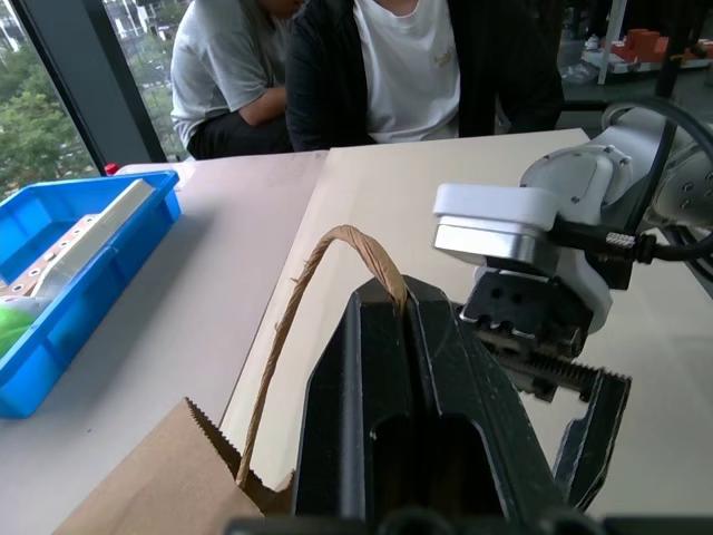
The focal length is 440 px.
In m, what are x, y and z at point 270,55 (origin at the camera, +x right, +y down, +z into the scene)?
(-0.241, -0.619, 1.252)

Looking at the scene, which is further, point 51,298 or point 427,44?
point 427,44

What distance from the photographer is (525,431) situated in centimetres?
6.1

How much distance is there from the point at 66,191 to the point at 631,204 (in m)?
0.679

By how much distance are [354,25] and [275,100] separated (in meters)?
0.400

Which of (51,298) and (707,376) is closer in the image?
(707,376)

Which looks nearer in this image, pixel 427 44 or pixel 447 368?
pixel 447 368

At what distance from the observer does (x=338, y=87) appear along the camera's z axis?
88.0 centimetres

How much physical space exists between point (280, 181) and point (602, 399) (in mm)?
572

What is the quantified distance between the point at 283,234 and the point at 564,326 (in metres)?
0.395

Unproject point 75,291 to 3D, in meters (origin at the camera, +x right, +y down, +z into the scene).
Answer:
(-0.257, 0.019, 0.403)

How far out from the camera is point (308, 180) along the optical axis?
65.5 centimetres

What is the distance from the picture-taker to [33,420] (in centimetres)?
35.9

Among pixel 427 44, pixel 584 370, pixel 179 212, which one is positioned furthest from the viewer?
pixel 427 44

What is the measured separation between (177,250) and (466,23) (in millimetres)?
684

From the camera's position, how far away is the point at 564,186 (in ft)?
0.678

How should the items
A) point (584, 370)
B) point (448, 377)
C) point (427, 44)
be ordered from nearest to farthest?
point (448, 377) → point (584, 370) → point (427, 44)

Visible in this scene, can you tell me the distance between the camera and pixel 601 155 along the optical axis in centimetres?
21.9

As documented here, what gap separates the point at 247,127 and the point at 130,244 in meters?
0.836

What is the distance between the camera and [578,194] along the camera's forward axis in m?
0.201

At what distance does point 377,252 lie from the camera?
0.285 ft

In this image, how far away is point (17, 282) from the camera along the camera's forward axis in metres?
0.464

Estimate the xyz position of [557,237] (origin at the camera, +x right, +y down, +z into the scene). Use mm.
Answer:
(83, -13, 179)
